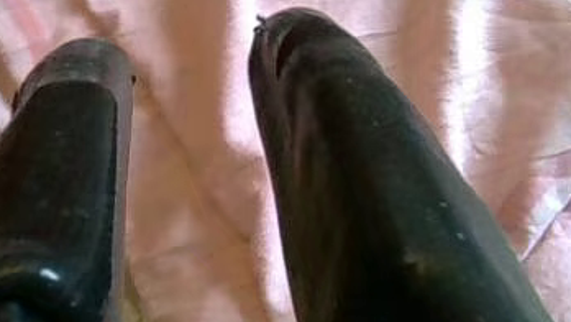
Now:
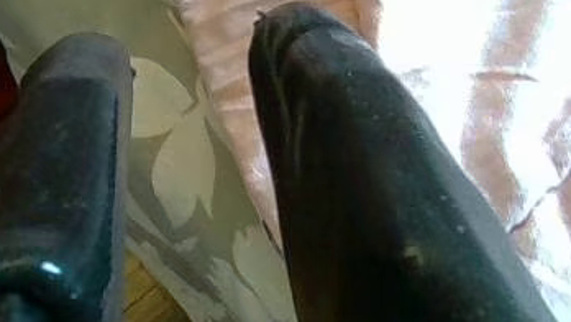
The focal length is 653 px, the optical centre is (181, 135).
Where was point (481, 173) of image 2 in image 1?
out of view
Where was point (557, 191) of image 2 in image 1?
out of view
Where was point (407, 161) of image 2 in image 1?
on the gripper
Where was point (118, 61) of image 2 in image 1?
on the gripper
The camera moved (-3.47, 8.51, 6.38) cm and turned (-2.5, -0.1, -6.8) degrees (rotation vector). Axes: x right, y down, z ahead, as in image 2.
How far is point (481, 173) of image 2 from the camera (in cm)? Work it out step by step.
In image 1: out of view, so can't triangulate
Depth by eye ≈ 20.4 cm
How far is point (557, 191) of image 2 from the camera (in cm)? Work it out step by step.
In image 1: out of view, so can't triangulate
Depth by eye ≈ 20.2 cm
